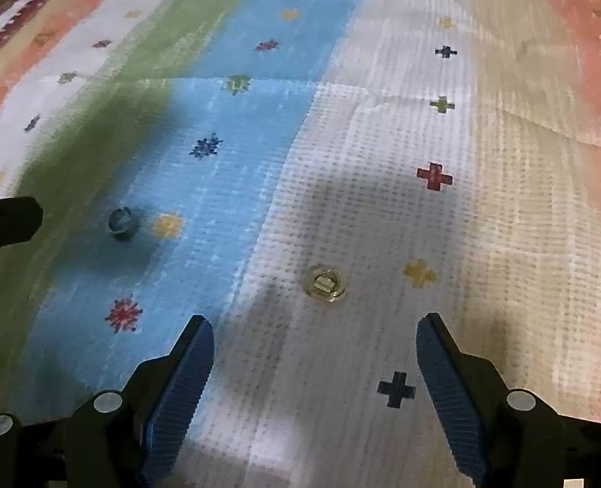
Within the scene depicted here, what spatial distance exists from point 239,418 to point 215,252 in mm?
87

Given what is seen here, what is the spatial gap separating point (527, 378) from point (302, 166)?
164 millimetres

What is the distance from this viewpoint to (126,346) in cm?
18.9

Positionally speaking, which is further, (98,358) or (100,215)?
(100,215)

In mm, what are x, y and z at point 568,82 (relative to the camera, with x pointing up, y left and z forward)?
(123, -205, 237)

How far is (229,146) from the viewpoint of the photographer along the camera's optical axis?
243mm

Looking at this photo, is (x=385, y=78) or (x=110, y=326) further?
(x=385, y=78)

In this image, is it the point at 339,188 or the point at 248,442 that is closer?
the point at 248,442

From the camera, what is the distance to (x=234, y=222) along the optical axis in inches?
8.51

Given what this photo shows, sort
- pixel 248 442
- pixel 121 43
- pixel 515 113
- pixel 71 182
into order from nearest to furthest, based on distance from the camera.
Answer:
1. pixel 248 442
2. pixel 515 113
3. pixel 71 182
4. pixel 121 43

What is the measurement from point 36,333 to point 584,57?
457mm

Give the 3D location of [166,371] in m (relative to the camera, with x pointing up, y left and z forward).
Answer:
(-0.031, 0.032, 0.089)

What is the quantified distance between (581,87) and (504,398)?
28.0 cm

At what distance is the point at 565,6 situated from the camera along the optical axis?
297 millimetres

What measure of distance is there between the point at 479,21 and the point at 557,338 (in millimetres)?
274

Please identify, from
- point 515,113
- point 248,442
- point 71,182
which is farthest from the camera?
point 71,182

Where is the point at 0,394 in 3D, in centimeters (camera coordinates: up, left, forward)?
(-9.1, 17.9, 17.5)

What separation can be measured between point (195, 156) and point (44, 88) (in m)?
0.222

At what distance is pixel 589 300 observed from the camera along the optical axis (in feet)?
0.539

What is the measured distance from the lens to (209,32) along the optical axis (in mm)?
317

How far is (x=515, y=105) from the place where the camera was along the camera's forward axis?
22.9cm

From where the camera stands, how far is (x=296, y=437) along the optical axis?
0.522 ft

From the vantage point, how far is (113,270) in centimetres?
21.1
